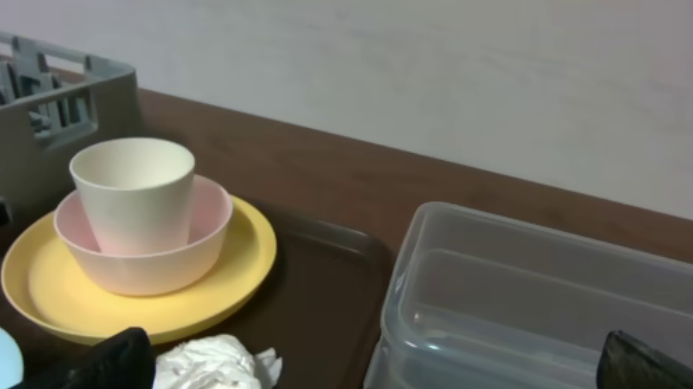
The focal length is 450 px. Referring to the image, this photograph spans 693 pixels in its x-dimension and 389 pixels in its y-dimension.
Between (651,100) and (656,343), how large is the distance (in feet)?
1.068

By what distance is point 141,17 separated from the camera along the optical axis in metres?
0.646

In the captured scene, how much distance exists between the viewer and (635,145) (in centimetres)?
52.2

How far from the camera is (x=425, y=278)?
1.033ft

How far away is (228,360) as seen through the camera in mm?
250

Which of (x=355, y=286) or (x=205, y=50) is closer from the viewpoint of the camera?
(x=355, y=286)

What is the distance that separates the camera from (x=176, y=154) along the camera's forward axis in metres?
0.328

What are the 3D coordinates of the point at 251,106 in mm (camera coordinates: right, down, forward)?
(-134, -126, 654)

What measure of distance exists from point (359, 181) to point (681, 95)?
1.230 ft

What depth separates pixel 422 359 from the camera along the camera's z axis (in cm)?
18.0

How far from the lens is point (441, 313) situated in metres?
0.330

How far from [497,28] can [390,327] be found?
43.8cm

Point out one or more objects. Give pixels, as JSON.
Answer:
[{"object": "white cup", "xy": [134, 185]}, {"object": "pale bowl", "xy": [201, 235]}]

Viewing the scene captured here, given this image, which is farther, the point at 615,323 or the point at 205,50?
the point at 205,50

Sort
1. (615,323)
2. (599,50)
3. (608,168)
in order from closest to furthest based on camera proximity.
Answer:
1. (615,323)
2. (599,50)
3. (608,168)

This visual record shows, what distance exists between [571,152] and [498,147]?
88 millimetres

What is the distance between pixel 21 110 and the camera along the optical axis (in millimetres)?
357

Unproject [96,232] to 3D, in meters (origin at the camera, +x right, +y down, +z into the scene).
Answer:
(-0.161, 0.025, 0.300)
